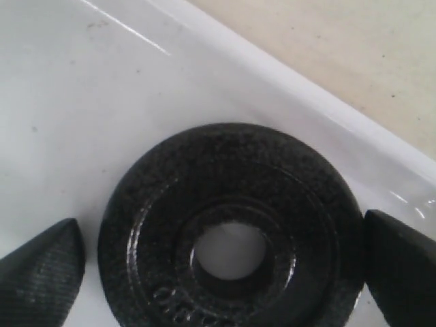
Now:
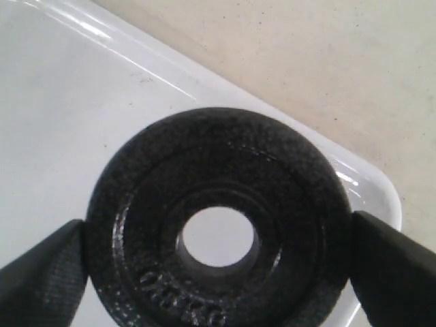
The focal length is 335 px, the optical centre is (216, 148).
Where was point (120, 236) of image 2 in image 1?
moved
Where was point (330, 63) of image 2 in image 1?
out of view
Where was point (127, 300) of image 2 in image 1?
on the gripper
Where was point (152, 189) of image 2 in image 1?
moved
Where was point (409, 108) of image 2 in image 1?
out of view
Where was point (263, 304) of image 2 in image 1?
on the gripper
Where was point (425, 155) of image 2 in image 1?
out of view
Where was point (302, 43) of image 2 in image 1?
out of view
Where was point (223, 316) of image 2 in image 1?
on the gripper
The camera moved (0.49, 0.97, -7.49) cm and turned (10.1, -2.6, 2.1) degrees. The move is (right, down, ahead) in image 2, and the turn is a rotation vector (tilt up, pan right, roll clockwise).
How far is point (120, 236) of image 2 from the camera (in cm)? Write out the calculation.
Match in image 1: it moved, so can't triangulate
Depth: about 9.3 cm
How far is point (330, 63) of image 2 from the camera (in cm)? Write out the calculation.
Match in image 1: out of view, so can't triangulate
Depth: about 19.0 cm
